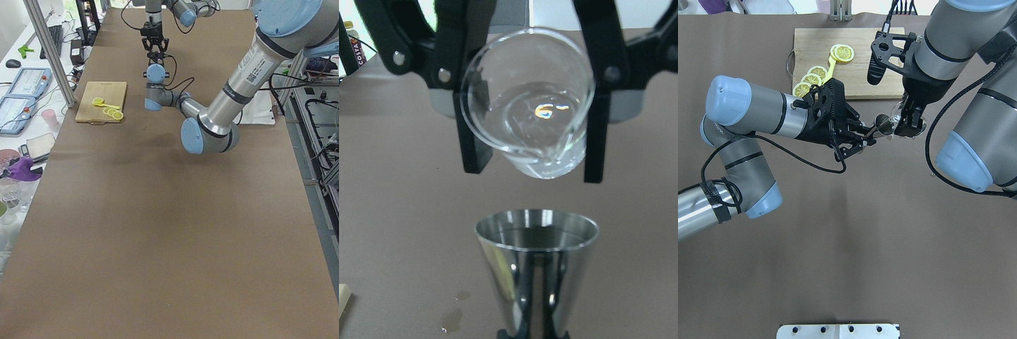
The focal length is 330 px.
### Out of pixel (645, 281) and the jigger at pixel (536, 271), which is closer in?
jigger at pixel (536, 271)

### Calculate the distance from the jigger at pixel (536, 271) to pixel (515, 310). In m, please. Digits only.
0.022

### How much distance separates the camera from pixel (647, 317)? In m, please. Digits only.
0.315

